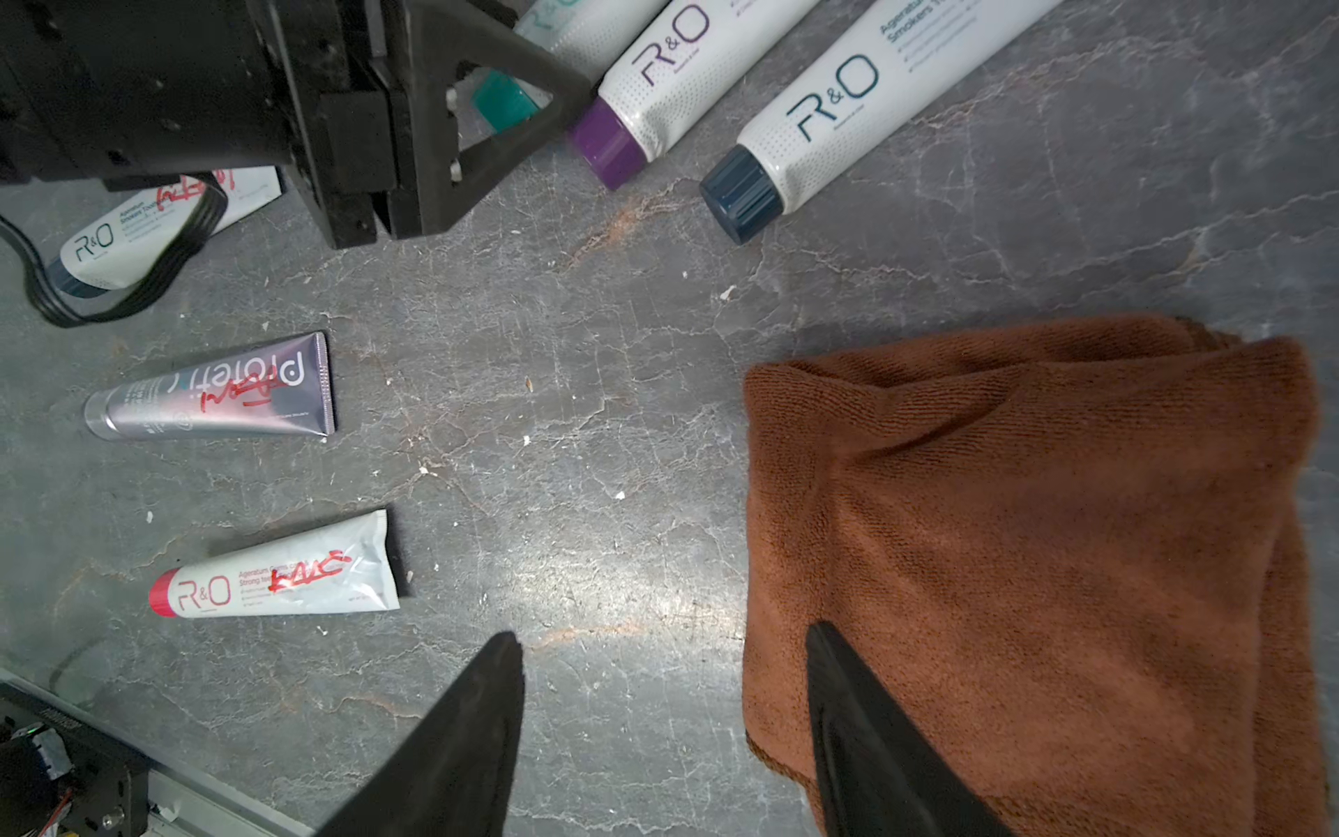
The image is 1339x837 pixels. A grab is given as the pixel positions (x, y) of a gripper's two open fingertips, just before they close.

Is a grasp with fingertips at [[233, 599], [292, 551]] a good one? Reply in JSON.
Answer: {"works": false, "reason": "too_narrow"}

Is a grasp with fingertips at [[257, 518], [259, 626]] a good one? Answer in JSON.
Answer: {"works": true}

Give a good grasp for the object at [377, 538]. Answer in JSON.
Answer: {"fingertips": [[271, 520], [287, 626]]}

